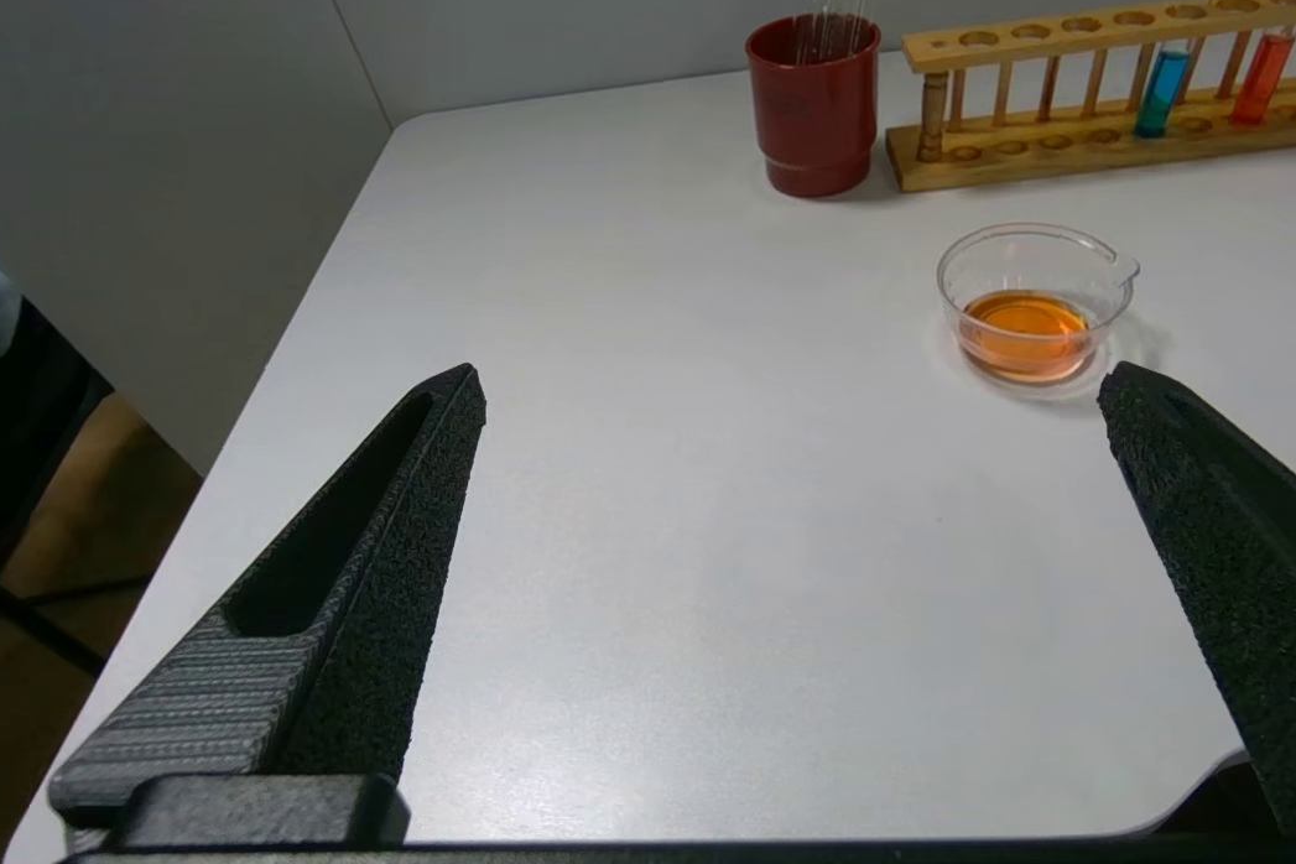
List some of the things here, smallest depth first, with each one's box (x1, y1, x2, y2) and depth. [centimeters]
orange liquid: [959, 291, 1088, 384], 36.4 cm
clear glass dish: [937, 223, 1139, 386], 40.8 cm
test tube: [1134, 42, 1190, 139], 46.4 cm
test tube: [1229, 26, 1296, 126], 46.7 cm
dark red cup: [746, 17, 880, 197], 47.6 cm

